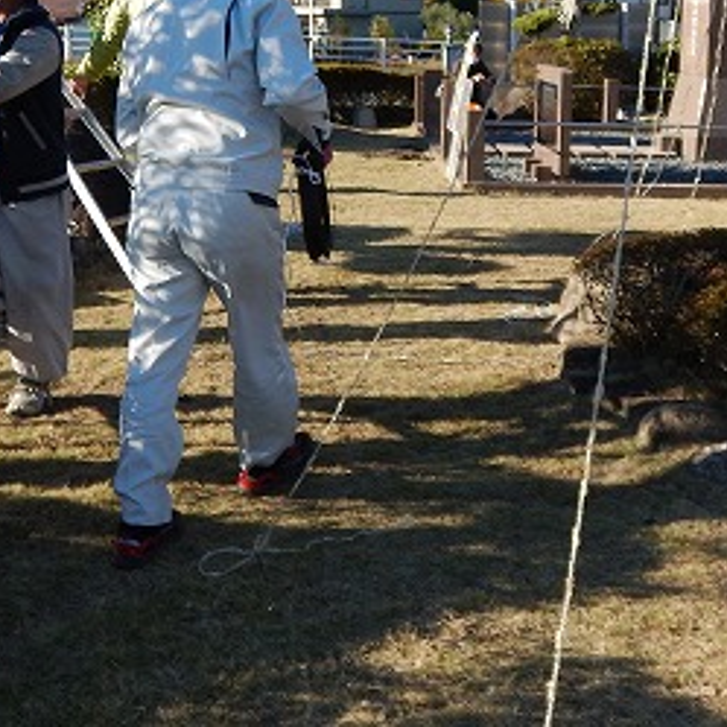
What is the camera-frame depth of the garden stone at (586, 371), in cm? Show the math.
Opposite edges: (557, 375), (644, 379)
Actual size parallel to the image plane ≈ 37.0 cm
Size in the image = √((644 - 557)² + (379 - 375)²) = 87 px
Focal length ≈ 1370 px
Depth = focal length · actual size / size in the image = 1370 · 37.0 / 87 = 582.6 cm
